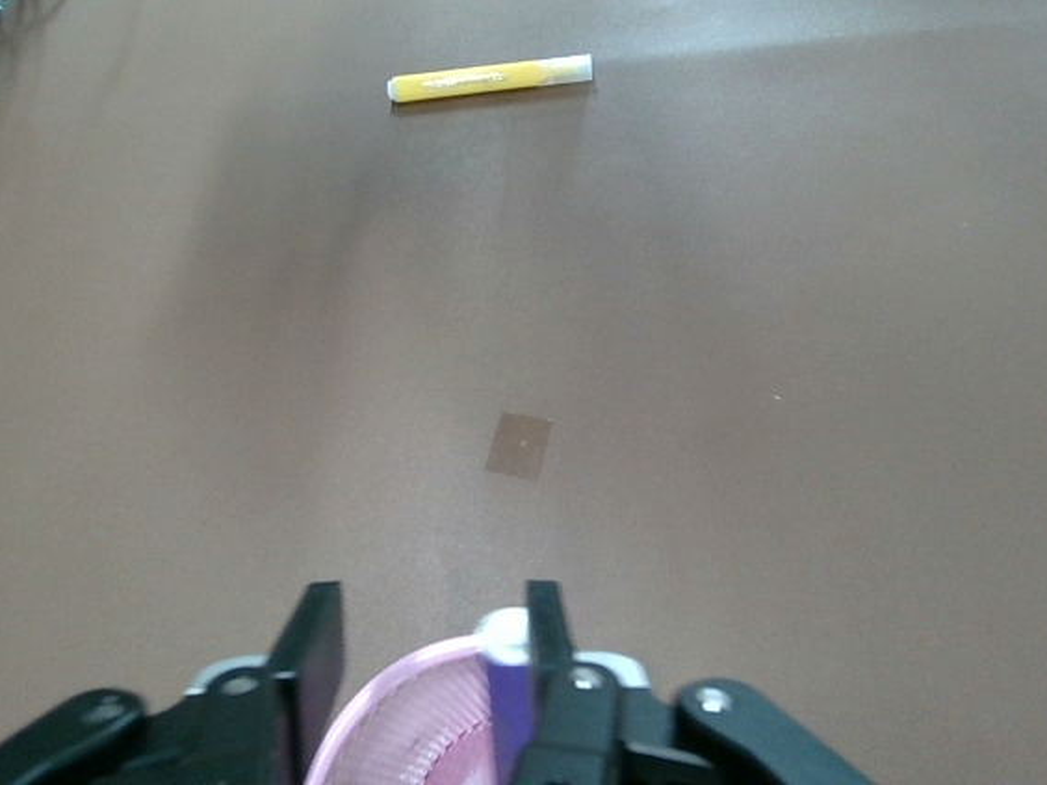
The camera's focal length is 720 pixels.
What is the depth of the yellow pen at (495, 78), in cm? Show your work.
Physical size ~ 13.4 cm
Opposite edges: (387, 91), (591, 67)
Size in the image = sqrt((591 - 387)**2 + (91 - 67)**2) = 205 px
Distance = focal length * physical size / size in the image = 720 * 13.4 / 205 = 47.1 cm
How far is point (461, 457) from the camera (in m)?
0.324
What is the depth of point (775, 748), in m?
0.097
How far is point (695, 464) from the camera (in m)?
0.304
